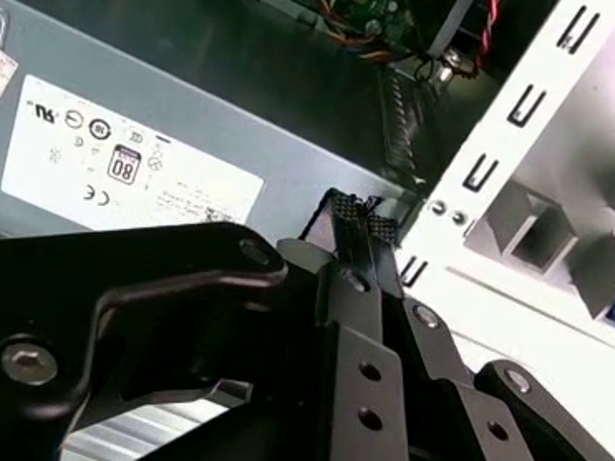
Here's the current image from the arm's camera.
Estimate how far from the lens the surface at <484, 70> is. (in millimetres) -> 193
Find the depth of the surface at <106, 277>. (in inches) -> 3.5
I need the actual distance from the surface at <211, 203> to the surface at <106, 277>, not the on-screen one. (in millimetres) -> 126
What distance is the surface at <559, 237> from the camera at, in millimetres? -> 347
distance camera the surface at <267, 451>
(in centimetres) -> 8.0
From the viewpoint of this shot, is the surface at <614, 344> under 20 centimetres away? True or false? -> False
